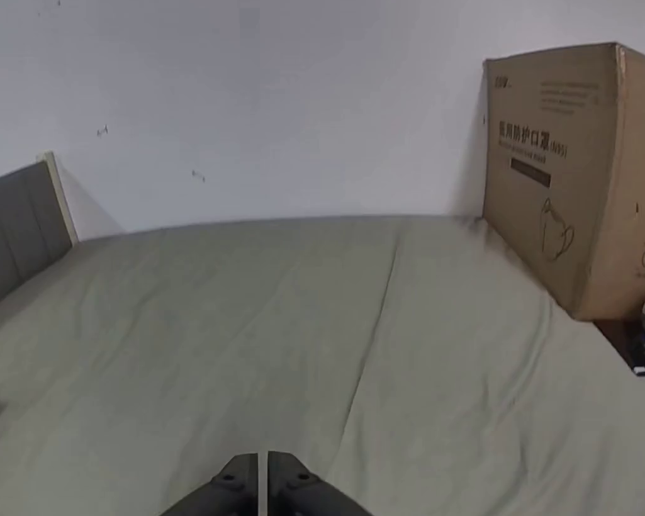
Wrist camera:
Who is nearer to the camera, the spot at pixel (437, 504) or the spot at pixel (362, 143)?
A: the spot at pixel (362, 143)
B: the spot at pixel (437, 504)
=> B
is the spot at pixel (211, 315) closer than 30 centimeters to the camera
A: No
B: Yes
=> A
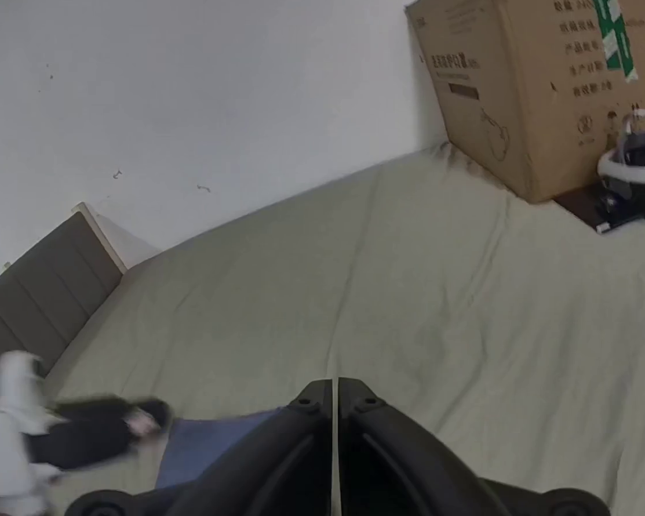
Who is nearer to the camera, the spot at pixel (503, 99) or the spot at pixel (414, 383)?
A: the spot at pixel (414, 383)
B: the spot at pixel (503, 99)
=> A
is the spot at pixel (453, 444) closer than 50 centimeters to the camera
A: Yes
B: No
=> A
